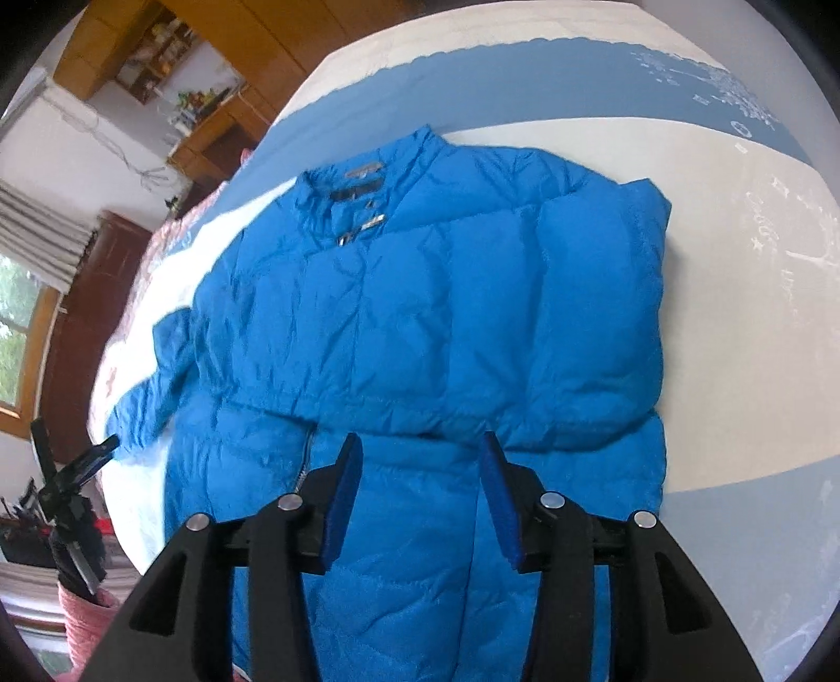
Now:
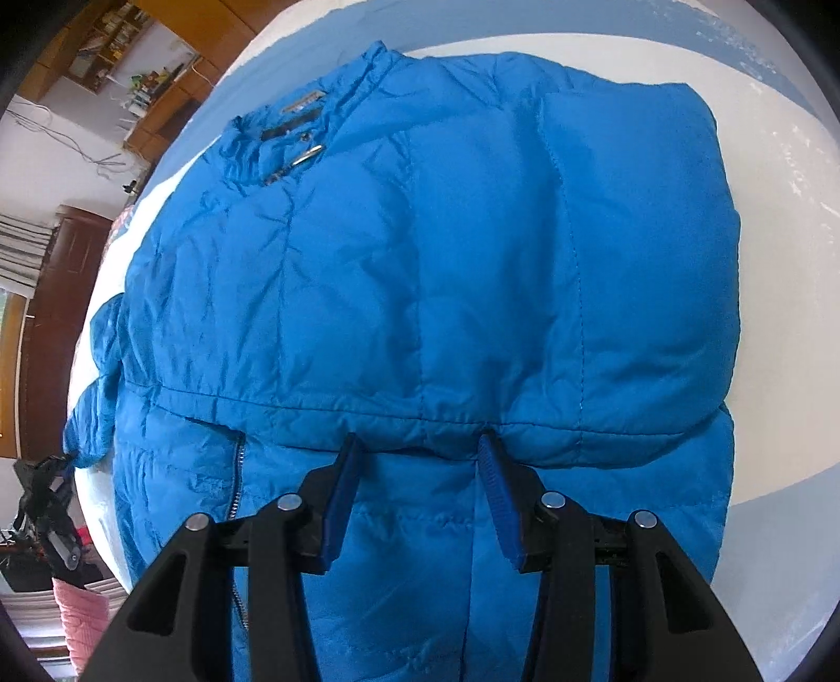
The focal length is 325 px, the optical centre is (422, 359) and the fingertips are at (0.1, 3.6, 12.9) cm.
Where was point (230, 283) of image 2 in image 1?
[313, 317]
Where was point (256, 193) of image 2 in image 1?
[332, 249]
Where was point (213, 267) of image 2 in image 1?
[297, 303]
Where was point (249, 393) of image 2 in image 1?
[325, 395]
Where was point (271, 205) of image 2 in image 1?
[347, 263]
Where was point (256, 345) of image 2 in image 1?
[335, 364]
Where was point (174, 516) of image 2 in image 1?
[240, 489]
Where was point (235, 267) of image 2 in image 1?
[319, 306]
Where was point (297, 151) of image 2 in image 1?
[364, 217]
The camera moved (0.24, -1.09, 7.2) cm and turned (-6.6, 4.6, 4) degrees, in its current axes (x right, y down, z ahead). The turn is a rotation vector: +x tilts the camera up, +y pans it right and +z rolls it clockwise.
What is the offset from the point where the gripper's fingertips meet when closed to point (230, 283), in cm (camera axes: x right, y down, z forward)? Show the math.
Match in image 1: (313, 317)
Lens distortion: too large to triangulate
Depth by eye ~ 15.6 cm
Right of the camera ~ -10.8 cm
Down from the camera ~ -4.3 cm
From the fingertips = (right, down, depth) - fingertips = (-10.8, -4.3, 15.6) - (0.1, 3.6, 12.9) = (-10.9, -7.9, 2.7) cm
Would the fingertips close on that exact spot? no
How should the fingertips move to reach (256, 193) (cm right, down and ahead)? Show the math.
Match in image 1: (332, 249)
Lens distortion: too large to triangulate
Depth by eye ~ 16.9 cm
Right of the camera ~ -10.7 cm
Down from the camera ~ -10.7 cm
From the fingertips = (right, down, depth) - fingertips = (-10.7, -10.7, 16.9) - (0.1, 3.6, 12.9) = (-10.8, -14.3, 4.0) cm
Would the fingertips close on that exact spot? no
